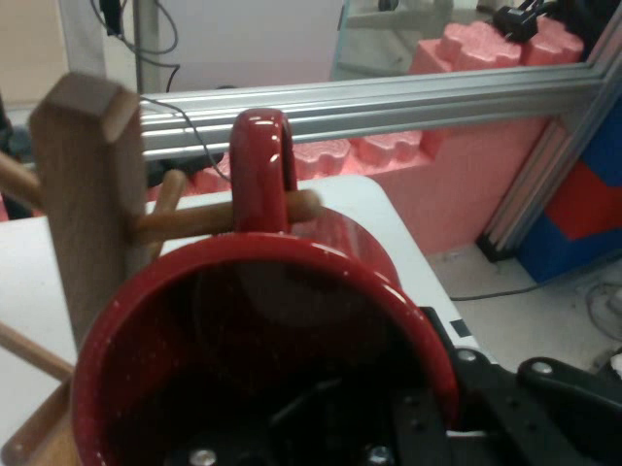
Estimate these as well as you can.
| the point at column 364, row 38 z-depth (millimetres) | 1931 |
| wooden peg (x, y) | column 186, row 222 |
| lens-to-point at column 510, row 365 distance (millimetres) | 1156 |
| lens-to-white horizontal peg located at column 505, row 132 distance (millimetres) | Not in this picture. |
